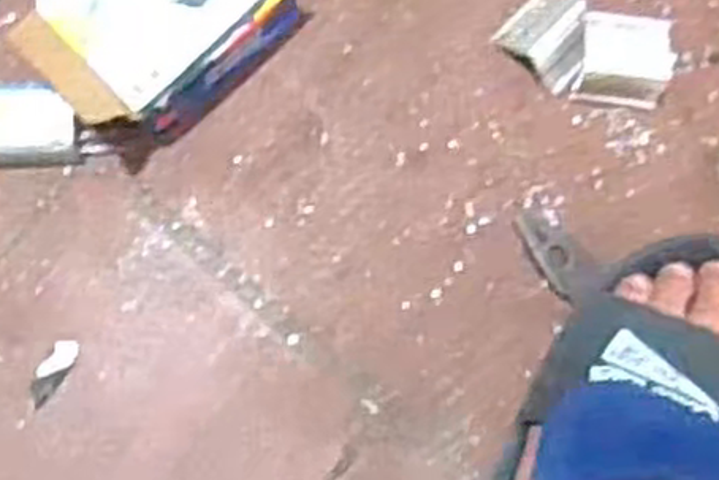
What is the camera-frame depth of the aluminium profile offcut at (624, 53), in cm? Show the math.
Edge pixels: (582, 55), (675, 67)
True size parallel to the image plane ≈ 5.3 cm
Size in the image = sqrt((675 - 582)^2 + (67 - 55)^2) = 94 px
Focal length ≈ 1140 px
Depth = focal length * true size / size in the image = 1140 * 5.3 / 94 = 64.3 cm
